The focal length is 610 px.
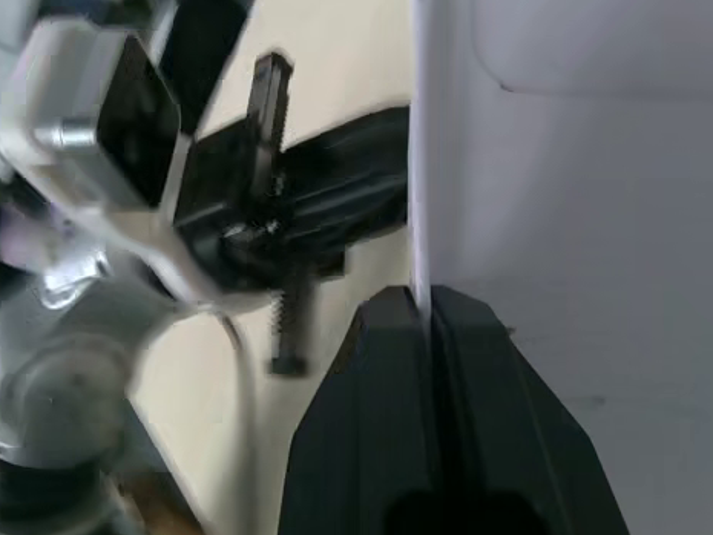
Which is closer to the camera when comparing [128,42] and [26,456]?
[128,42]

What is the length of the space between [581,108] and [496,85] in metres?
0.018

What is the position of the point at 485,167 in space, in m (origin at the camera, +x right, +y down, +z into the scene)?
(0.025, -0.019, 0.117)

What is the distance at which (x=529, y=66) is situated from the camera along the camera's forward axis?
0.397ft

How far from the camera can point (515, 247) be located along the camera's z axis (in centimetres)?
11.2

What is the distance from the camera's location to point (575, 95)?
0.120 metres

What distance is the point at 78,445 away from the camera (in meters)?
0.271

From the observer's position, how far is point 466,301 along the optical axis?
85 mm

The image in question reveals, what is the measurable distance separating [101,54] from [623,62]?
12.9cm

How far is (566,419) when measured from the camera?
6.9 cm

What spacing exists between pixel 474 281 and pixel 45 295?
0.189m

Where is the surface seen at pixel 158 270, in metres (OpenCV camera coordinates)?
(-0.065, 0.001, 0.198)

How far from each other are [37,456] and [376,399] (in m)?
0.250

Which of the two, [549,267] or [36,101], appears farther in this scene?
[36,101]

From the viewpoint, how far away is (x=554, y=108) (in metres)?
0.119

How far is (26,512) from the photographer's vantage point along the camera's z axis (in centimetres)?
27.0

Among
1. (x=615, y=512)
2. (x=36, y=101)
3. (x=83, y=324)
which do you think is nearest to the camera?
(x=615, y=512)

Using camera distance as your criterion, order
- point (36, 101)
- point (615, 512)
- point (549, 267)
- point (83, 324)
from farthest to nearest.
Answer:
1. point (83, 324)
2. point (36, 101)
3. point (549, 267)
4. point (615, 512)

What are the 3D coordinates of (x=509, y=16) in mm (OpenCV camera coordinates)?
(32, -52, 123)

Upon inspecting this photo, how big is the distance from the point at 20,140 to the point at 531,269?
127 mm

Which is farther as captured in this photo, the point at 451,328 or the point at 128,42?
the point at 128,42

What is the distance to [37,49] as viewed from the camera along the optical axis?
0.522ft
